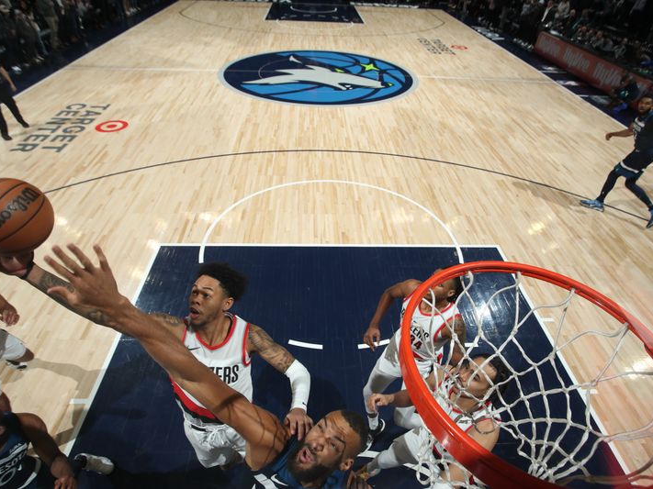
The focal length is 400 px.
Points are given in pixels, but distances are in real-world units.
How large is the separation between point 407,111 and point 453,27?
35.5 ft

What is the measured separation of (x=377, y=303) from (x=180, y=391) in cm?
252

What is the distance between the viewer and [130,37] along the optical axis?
1318 centimetres

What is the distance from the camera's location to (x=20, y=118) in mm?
7391

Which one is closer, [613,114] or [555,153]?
[555,153]

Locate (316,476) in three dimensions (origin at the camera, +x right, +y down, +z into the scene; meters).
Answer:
(-0.05, 1.16, 1.98)

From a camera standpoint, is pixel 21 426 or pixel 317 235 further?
pixel 317 235

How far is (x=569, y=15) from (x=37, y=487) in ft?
62.1

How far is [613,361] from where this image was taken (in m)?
4.04

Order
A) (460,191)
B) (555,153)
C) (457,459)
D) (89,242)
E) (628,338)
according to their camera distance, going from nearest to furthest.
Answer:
(457,459) → (628,338) → (89,242) → (460,191) → (555,153)

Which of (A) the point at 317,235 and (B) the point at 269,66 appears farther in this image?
(B) the point at 269,66

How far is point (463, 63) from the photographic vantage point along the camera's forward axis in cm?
1276

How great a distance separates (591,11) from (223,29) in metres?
14.7

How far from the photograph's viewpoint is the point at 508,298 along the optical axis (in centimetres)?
473

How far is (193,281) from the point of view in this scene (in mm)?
4673

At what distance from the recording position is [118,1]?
48.3 ft

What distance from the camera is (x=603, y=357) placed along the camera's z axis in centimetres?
409

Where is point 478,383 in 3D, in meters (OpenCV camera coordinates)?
(0.97, 0.89, 2.51)

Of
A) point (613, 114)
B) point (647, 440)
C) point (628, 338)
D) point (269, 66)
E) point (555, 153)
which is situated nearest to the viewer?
point (647, 440)

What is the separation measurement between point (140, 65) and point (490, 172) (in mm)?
9599

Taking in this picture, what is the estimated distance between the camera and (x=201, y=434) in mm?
2583

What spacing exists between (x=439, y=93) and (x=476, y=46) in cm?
603

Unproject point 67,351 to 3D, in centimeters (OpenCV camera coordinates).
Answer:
(-251, 104, 389)
